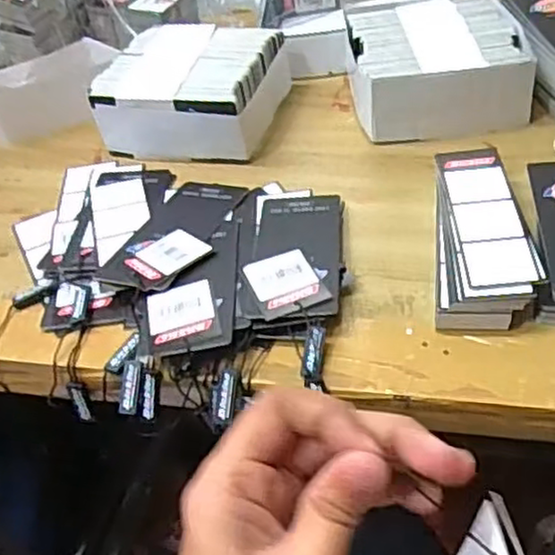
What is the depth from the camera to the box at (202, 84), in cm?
51.9
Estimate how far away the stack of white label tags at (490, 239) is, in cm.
40.6
